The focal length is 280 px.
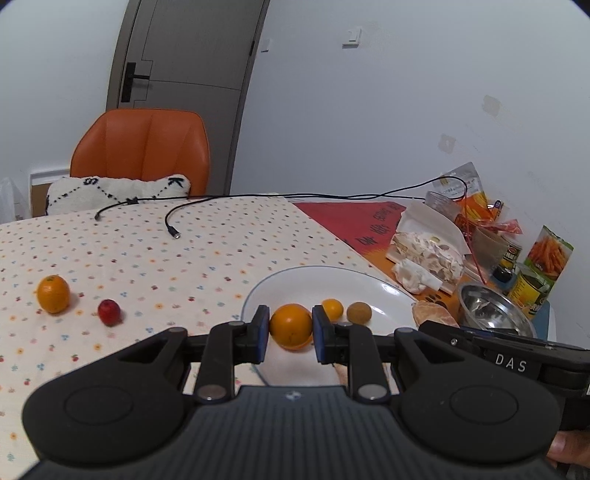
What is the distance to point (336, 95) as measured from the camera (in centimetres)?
104.5

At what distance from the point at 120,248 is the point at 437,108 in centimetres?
93.1

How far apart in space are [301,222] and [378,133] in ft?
2.057

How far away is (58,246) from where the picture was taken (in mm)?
280

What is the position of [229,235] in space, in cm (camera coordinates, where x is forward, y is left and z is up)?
(41.2, 9.8, 1.8)

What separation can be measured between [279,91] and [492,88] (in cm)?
110.0

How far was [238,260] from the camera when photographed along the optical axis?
0.360 m

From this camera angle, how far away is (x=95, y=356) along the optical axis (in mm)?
177

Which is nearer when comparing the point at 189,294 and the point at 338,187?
the point at 189,294

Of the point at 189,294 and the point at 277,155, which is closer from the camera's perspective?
the point at 189,294

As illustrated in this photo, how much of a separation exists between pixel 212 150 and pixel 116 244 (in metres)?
1.525

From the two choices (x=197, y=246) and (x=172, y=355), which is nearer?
(x=172, y=355)

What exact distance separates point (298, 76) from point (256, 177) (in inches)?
25.54

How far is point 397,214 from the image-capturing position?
0.770m

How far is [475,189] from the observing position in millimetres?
632

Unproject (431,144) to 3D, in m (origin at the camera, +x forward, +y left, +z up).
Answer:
(0.770, -0.450, 0.332)

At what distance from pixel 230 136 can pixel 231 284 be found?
1633mm

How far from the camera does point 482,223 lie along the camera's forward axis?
0.588 m

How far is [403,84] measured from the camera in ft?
2.618

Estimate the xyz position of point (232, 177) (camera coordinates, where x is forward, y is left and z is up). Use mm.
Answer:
(1855, 429, 487)

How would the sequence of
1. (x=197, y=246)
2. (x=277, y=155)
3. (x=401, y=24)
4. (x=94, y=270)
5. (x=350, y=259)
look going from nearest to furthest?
(x=94, y=270) < (x=197, y=246) < (x=350, y=259) < (x=401, y=24) < (x=277, y=155)

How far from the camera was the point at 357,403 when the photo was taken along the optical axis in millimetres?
56

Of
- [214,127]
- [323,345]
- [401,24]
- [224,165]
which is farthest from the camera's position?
[224,165]
